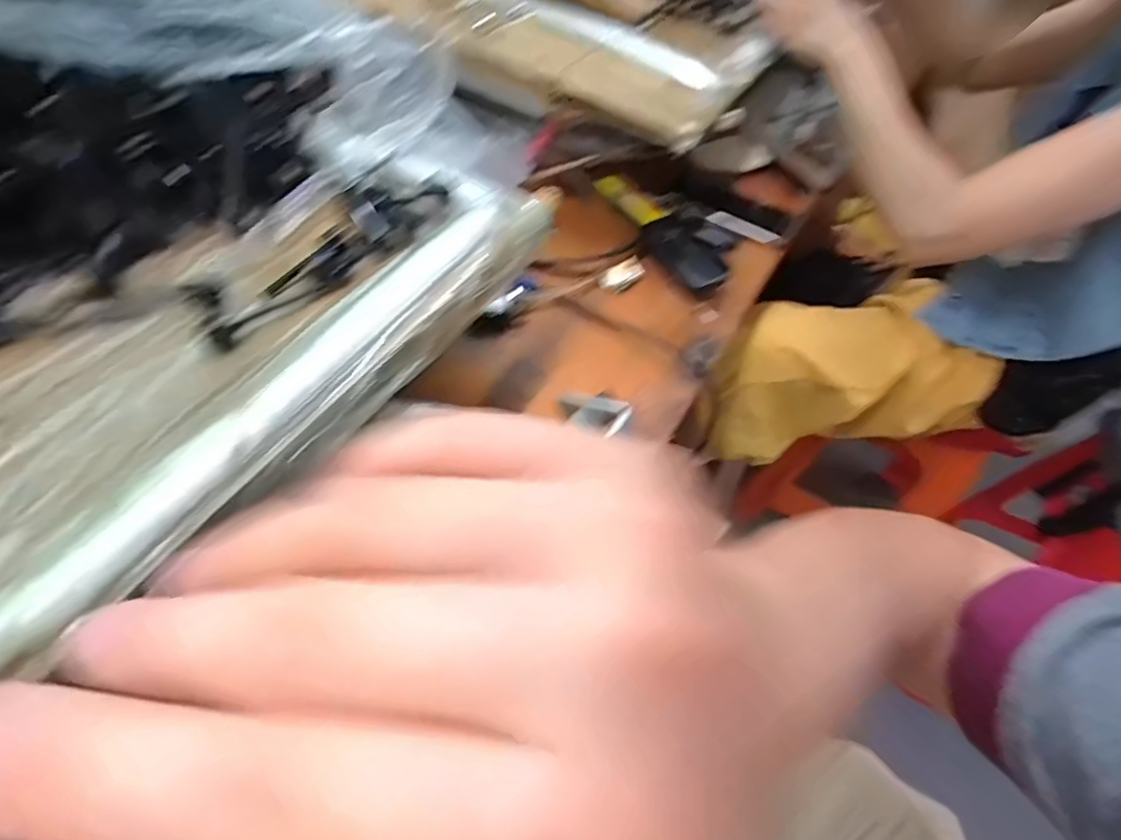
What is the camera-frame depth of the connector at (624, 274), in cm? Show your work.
Opposite edges: (599, 287), (643, 265)
Real size parallel to the image plane ~ 5.0 cm
Size in pixels = sqrt((643 - 599)**2 + (287 - 265)**2) = 49 px
Focal length ~ 540 px
Distance from the camera = focal length * real size / size in pixels = 540 * 5.0 / 49 = 55.1 cm
